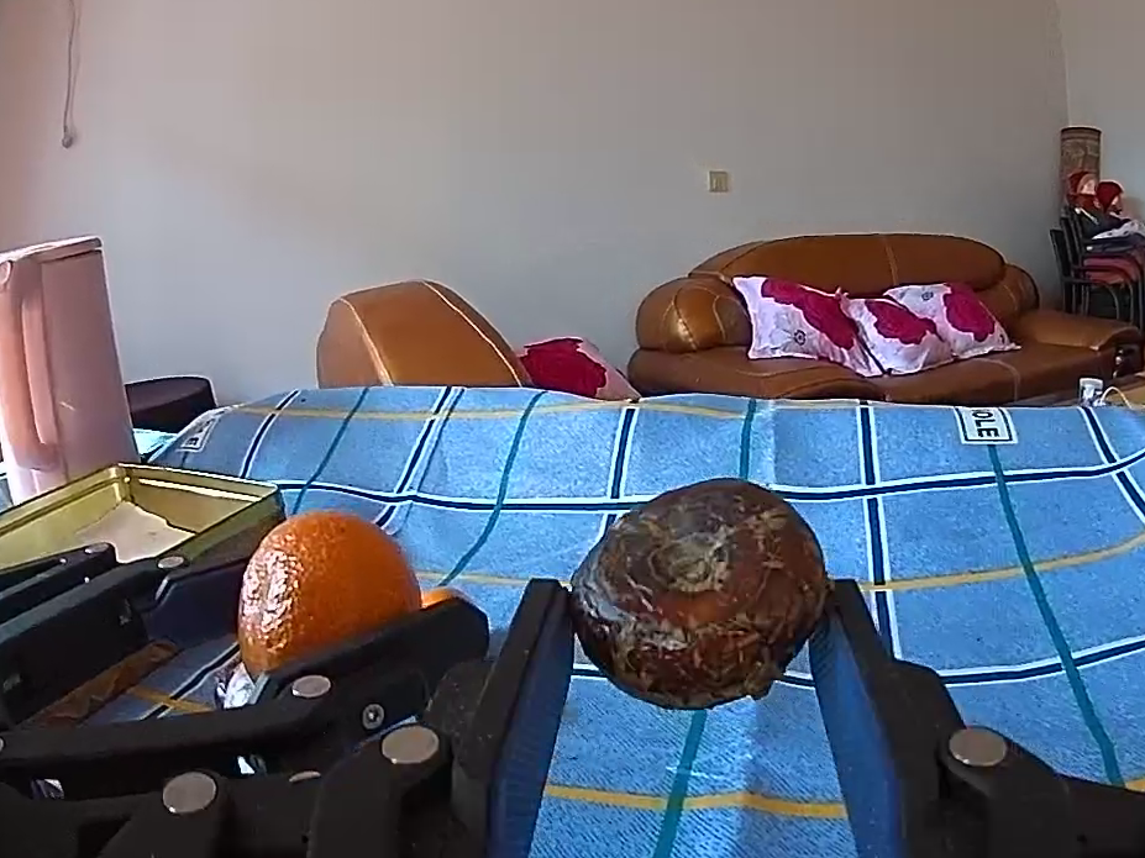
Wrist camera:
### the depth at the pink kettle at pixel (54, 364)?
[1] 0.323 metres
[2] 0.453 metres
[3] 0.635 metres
[2]

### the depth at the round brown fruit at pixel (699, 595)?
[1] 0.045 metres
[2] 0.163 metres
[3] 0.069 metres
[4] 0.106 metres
[4]

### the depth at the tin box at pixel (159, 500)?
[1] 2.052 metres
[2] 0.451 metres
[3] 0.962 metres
[2]

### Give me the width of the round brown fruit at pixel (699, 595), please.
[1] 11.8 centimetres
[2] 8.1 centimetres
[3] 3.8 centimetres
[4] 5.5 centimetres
[3]

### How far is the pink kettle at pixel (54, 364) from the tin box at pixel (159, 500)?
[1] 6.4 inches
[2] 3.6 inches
[1]

